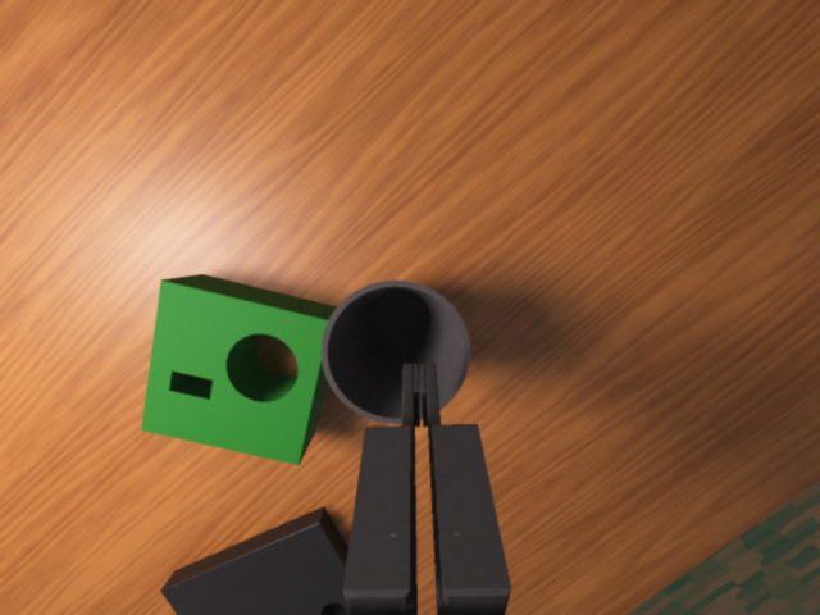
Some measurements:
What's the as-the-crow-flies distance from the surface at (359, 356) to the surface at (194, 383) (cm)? 12
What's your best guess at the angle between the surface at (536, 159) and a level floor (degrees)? 0
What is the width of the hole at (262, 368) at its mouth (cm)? 4
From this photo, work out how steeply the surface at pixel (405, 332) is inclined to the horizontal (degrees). 0
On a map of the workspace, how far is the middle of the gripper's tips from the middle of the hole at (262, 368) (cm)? 10
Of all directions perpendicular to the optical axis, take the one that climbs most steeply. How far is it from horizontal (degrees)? 10
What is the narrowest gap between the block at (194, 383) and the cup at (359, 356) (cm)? 1
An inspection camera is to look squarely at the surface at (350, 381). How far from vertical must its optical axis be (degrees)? 83
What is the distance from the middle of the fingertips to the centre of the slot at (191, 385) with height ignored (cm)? 14
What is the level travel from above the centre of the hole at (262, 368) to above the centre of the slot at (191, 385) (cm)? 5
